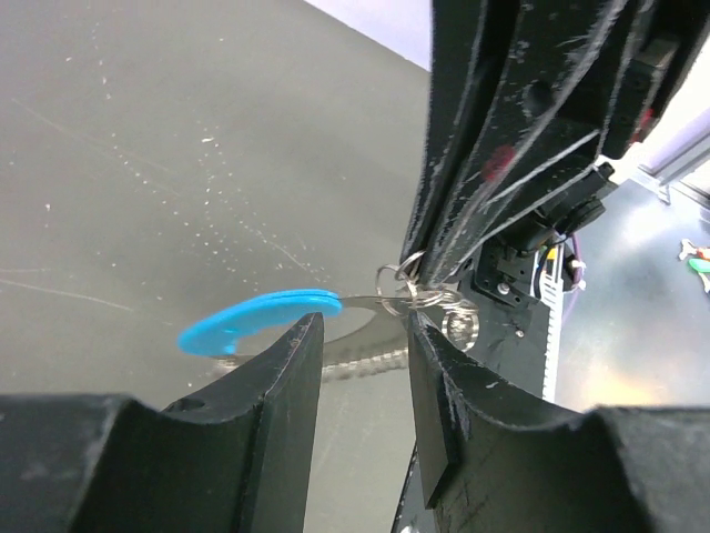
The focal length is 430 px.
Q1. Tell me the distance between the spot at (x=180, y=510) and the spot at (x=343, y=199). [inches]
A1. A straight line from the spot at (x=180, y=510) to the spot at (x=343, y=199) would be 17.6 inches long.

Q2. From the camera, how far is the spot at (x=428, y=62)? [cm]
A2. The z-distance from the camera to the spot at (x=428, y=62) is 68.1 centimetres.

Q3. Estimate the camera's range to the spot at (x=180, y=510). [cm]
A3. The distance from the camera to the spot at (x=180, y=510) is 4.5 centimetres.

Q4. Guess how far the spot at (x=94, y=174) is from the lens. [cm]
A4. The spot at (x=94, y=174) sits 39.5 centimetres from the camera.

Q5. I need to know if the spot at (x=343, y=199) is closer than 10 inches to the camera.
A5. no

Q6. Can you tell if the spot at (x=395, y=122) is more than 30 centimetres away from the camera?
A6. yes

